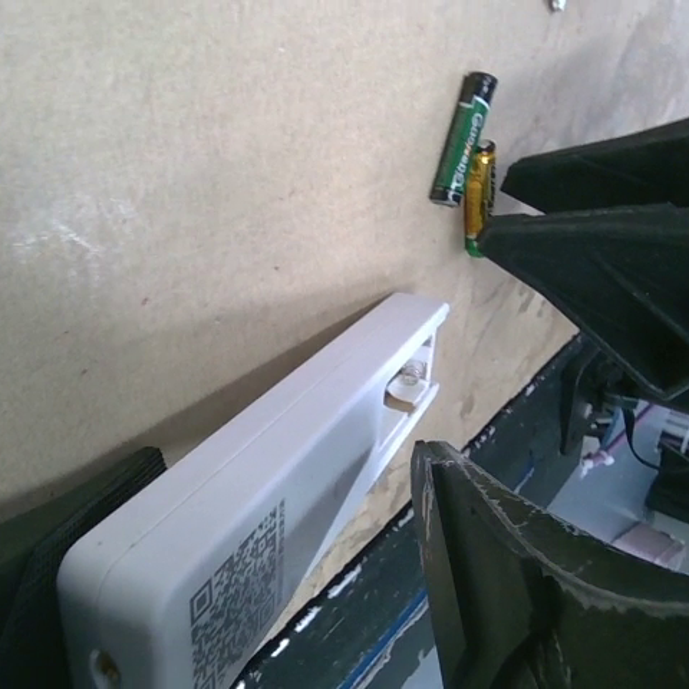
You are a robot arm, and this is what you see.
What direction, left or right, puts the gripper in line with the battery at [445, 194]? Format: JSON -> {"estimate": "right"}
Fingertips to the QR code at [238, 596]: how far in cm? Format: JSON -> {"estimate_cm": 4.3}
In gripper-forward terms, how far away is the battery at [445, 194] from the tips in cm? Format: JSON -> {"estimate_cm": 9.2}
